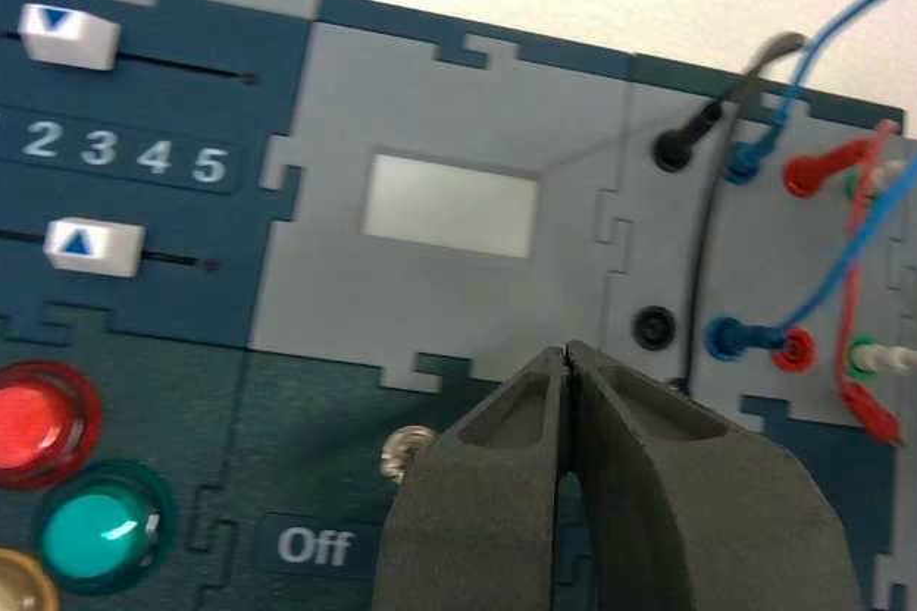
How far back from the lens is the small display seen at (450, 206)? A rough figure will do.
About 18 cm
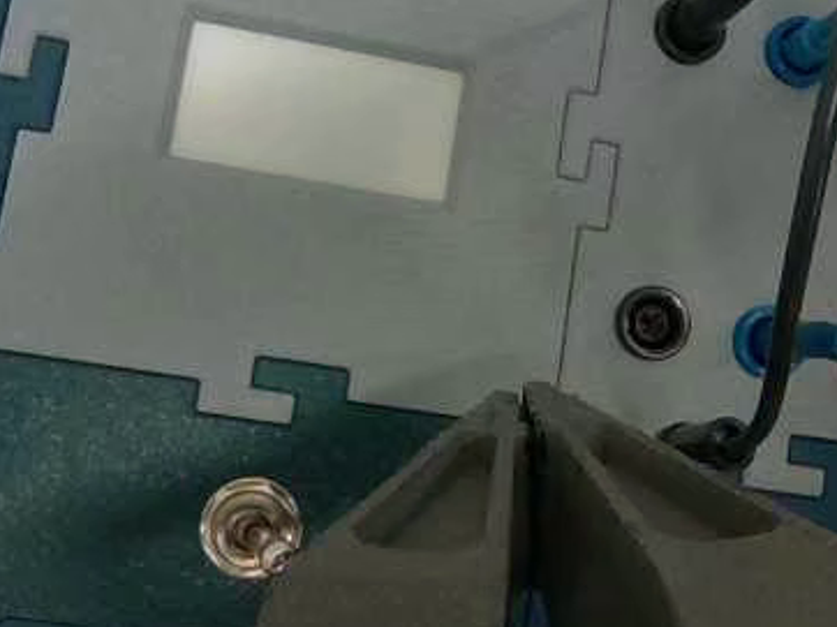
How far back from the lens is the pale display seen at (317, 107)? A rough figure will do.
About 17 cm
